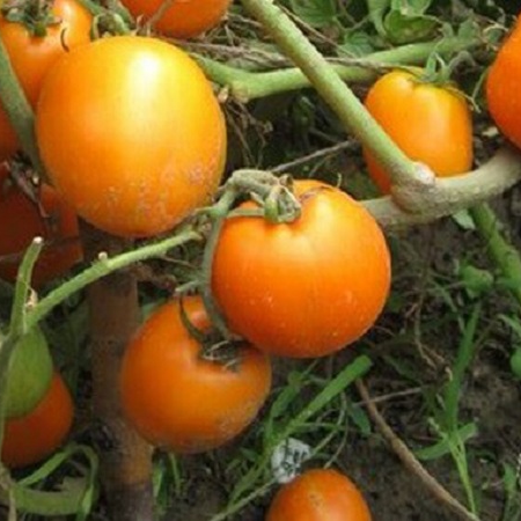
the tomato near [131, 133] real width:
6.2 cm.
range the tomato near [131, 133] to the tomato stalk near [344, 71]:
15.3 cm.
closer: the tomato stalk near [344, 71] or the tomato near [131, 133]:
The tomato.
